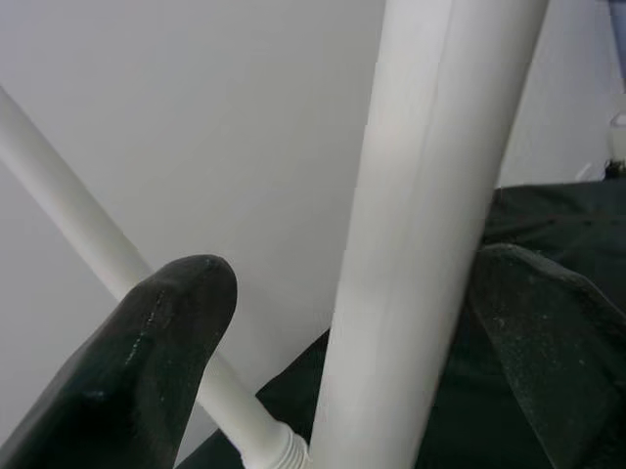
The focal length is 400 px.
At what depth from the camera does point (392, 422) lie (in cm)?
9.6

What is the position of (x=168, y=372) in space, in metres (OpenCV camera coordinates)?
(-0.024, 0.023, 0.065)

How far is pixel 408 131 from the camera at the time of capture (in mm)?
78

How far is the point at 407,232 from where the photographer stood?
3.27 inches

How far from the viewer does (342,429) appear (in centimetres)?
9.9

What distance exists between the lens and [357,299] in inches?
3.66

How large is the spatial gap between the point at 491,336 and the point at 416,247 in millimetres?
30

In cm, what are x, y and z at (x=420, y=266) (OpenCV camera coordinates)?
(2.2, 0.7, 8.4)

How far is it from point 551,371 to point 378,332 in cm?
3.4

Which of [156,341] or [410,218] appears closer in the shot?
[156,341]

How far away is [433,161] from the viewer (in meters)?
0.078

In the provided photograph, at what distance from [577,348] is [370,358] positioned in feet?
0.141

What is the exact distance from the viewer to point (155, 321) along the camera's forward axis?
0.064m

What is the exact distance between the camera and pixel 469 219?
0.084 meters

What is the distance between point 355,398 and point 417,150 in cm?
6.0

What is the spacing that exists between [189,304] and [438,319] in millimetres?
53

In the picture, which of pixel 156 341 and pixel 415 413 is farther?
pixel 415 413

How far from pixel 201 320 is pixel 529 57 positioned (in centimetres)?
8.2

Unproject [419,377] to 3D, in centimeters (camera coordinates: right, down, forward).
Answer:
(2.4, 3.4, 9.3)

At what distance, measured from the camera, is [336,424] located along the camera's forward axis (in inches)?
3.97
